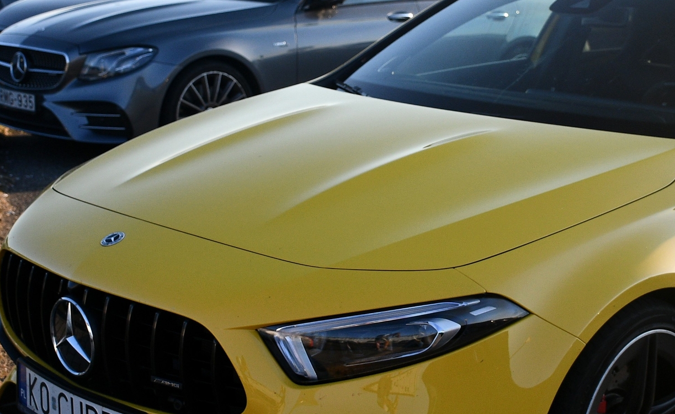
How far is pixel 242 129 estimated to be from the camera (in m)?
3.66

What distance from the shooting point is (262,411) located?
2481 mm

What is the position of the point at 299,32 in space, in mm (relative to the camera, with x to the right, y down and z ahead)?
(-274, -1281, 8185)

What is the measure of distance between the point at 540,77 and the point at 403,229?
1241 mm

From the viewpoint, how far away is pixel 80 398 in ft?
9.34

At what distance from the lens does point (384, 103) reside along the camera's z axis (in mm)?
3730

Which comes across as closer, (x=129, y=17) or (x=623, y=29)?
(x=623, y=29)

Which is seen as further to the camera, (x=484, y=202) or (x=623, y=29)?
(x=623, y=29)

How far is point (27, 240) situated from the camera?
10.3 ft

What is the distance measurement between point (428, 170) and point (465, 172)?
0.35 ft

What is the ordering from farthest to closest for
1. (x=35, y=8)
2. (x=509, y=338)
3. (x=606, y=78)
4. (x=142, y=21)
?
(x=35, y=8) > (x=142, y=21) > (x=606, y=78) > (x=509, y=338)

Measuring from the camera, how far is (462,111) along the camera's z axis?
139 inches

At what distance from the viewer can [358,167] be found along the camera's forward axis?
308 centimetres

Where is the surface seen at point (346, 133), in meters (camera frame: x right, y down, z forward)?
(0.03, -0.23, 3.41)

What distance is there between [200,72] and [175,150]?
4.40 m

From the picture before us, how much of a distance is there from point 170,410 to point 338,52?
5.88 metres

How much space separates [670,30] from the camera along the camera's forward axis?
357cm

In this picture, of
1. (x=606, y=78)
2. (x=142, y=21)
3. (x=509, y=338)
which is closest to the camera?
(x=509, y=338)

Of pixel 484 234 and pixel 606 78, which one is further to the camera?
pixel 606 78

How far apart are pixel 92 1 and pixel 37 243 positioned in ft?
22.1

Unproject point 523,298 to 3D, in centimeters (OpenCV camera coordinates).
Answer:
(42, 21, 249)

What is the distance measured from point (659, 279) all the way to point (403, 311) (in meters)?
0.71

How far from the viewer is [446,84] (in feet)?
12.6
